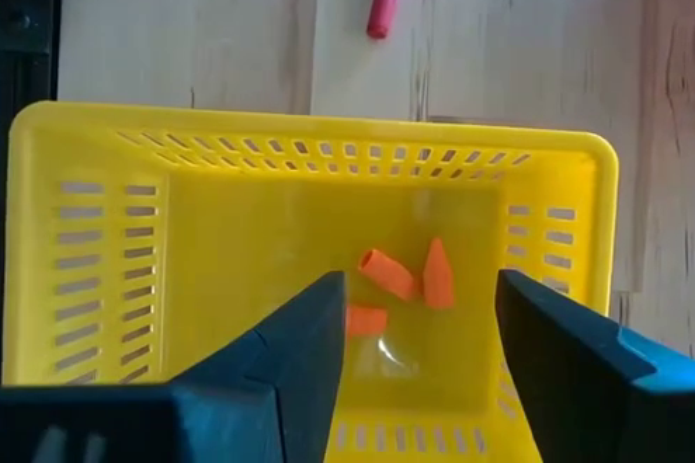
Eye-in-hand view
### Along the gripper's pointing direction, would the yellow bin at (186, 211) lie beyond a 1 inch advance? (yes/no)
Yes

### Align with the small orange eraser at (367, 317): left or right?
Left

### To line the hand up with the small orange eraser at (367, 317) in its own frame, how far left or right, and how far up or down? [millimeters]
Left by 17 millimeters, down by 38 millimeters

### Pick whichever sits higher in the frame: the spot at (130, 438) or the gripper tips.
The gripper tips

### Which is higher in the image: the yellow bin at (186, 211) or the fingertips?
The yellow bin at (186, 211)

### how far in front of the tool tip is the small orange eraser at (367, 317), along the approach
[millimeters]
About 44 millimeters

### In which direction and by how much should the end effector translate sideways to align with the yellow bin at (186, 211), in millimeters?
Left by 84 millimeters

